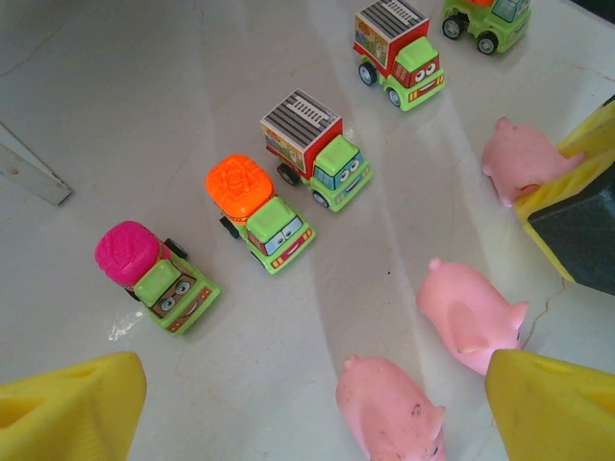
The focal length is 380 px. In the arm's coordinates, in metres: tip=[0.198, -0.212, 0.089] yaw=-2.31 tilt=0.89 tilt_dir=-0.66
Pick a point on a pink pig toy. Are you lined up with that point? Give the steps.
Pink pig toy: pixel (394, 422)
Spot straight below the gripper: (330, 384)
Gap right in the image ≈ 0.023 m
Gap up in the image ≈ -0.014 m
Image right, in the arm's axes = (cos(yaw), sin(yaw)) = (cos(-2.31), sin(-2.31)) = (-0.674, -0.739)
Image up, in the arm's axes = (-sin(yaw), cos(yaw)) = (0.739, -0.674)
Move = gap right × image right + gap up × image up = 0.023 × (-0.674, -0.739) + (-0.014) × (0.739, -0.674) = (-0.026, -0.008) m
New position = tip + move = (0.198, -0.212) + (-0.026, -0.008) = (0.172, -0.220) m
Distance to move = √((-0.026)² + (-0.008)²) = 0.027 m
Lined up (within 0.02 m)? 0.027 ≥ 0.02, so no
